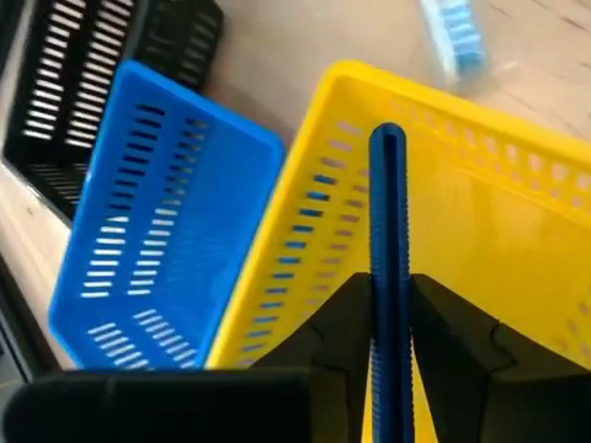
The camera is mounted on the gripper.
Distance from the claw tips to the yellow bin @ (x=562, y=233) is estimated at 75 mm.
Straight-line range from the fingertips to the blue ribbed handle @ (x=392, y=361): 21 mm.
